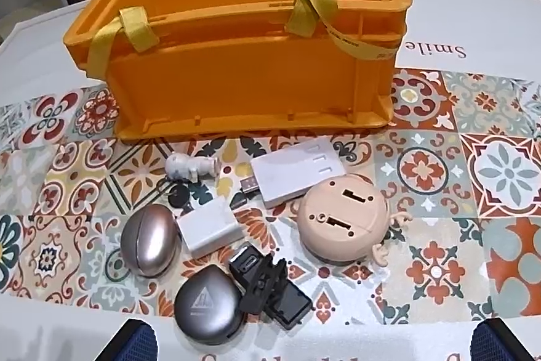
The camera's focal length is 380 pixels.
Picture this frame reflected across its horizontal center line. On which side of the black clip, left or right, does the white figurine land? Answer in JSON. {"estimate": "left"}
Would pushing the white figurine to the right, as seen from the camera, move it toward the flat white adapter? Answer in JSON. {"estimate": "yes"}
